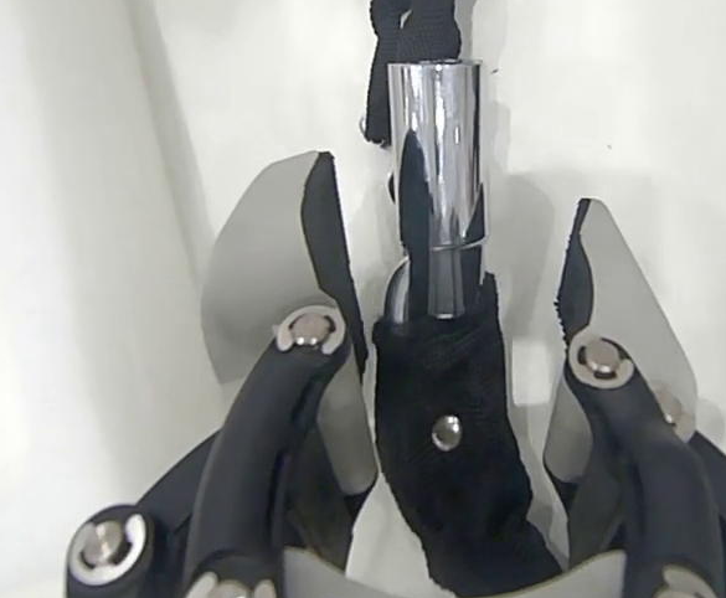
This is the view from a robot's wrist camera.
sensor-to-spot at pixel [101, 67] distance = 15.3 cm
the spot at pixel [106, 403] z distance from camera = 12.8 cm
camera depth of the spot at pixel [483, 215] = 11.2 cm
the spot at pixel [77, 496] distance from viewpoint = 12.1 cm
